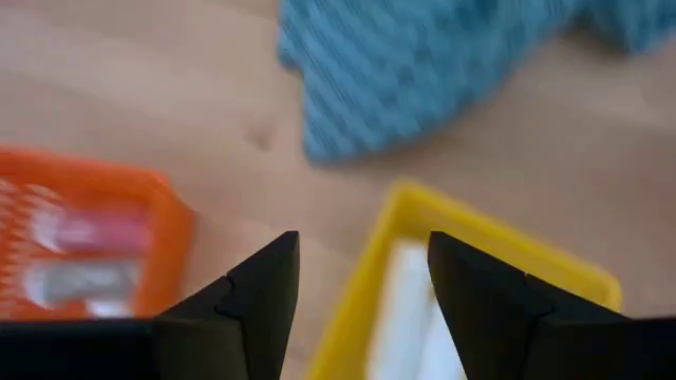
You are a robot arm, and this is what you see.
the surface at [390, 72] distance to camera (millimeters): 185
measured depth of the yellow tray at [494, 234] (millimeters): 161
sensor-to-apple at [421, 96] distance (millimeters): Apple not visible.
